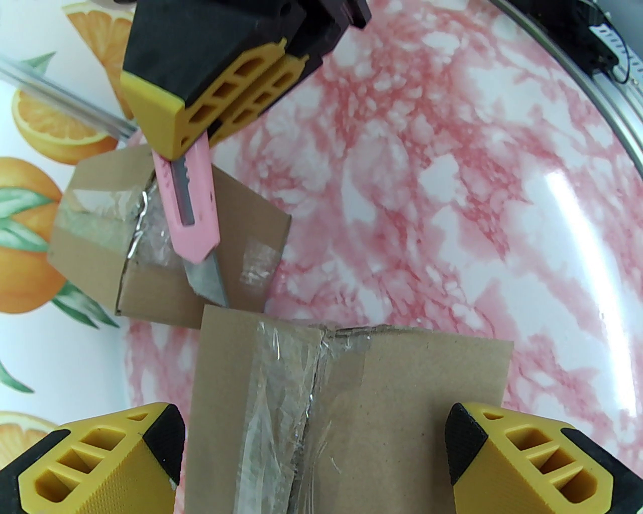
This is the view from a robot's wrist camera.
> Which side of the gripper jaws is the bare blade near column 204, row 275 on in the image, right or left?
left
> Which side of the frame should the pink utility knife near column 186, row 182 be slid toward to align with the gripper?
right
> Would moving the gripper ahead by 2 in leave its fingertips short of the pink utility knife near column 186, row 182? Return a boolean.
true
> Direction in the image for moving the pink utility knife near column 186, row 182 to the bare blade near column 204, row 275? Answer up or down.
down
